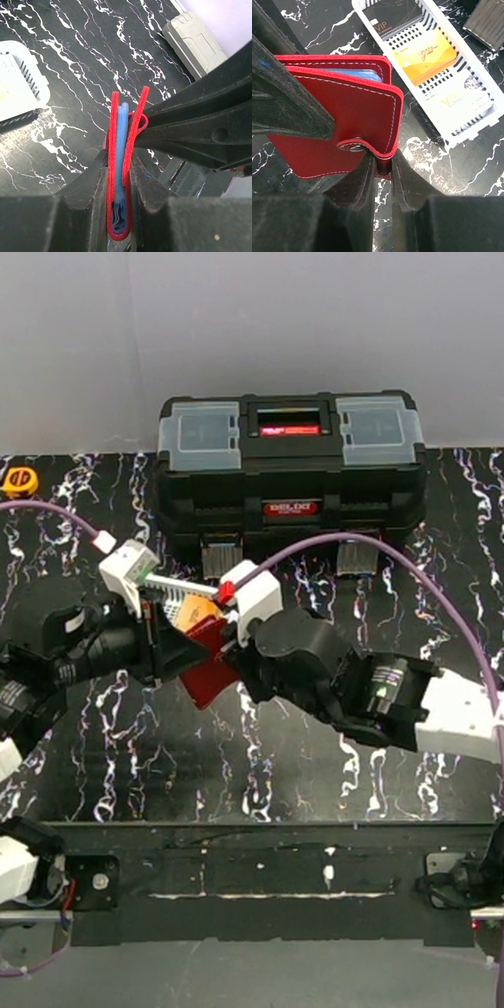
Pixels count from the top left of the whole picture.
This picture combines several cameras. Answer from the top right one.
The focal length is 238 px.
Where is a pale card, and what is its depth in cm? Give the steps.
Location: (457, 99)
Edge pixels: (439, 115), (478, 86)
Size in pixels = sqrt((478 - 439)^2 + (115 - 86)^2) = 49 px
Real size ≈ 7.4 cm
Depth = focal length * real size / size in pixels = 238 * 7.4 / 49 = 35.9 cm
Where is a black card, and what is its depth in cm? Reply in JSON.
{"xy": [395, 14], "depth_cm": 37.6}
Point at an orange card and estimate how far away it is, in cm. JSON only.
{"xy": [426, 57], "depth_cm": 35.6}
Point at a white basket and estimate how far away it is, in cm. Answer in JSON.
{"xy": [494, 102], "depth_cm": 34.1}
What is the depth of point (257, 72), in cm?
8.7
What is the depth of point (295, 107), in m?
0.104
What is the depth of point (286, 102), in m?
0.101
